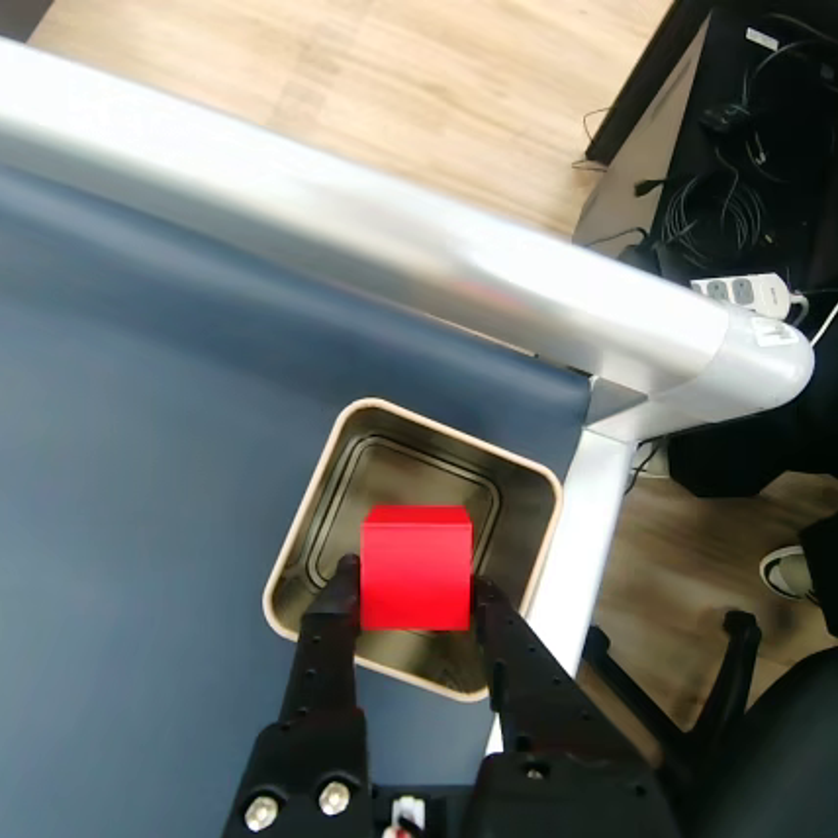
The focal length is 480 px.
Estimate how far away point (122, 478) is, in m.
0.24
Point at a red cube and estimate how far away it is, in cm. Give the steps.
Position in the image: (416, 568)
Edge pixels: (361, 568), (472, 568)
Apparent span = 472 - 361 = 111 px
Real span ≈ 3.4 cm
Distance from the camera = focal length · real span / apparent span = 480 · 3.4 / 111 = 14.7 cm
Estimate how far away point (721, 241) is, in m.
0.53
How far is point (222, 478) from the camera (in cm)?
24.5
